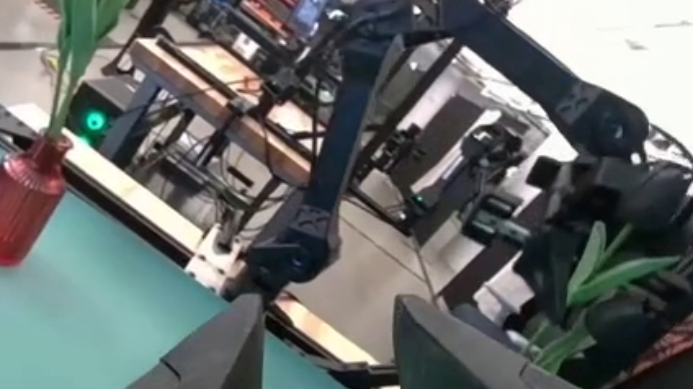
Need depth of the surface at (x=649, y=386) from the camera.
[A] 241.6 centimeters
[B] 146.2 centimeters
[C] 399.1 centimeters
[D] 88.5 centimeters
[A] 241.6 centimeters
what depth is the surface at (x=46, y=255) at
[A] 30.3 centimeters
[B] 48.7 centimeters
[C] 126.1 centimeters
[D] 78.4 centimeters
[B] 48.7 centimeters
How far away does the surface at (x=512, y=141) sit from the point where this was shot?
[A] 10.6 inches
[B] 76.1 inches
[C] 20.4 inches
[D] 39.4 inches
[B] 76.1 inches
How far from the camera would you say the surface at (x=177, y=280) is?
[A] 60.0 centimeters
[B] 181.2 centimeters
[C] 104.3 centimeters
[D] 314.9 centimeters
[A] 60.0 centimeters
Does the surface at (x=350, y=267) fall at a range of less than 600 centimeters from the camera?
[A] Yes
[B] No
[A] Yes
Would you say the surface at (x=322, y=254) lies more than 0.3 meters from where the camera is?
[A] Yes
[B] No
[A] Yes
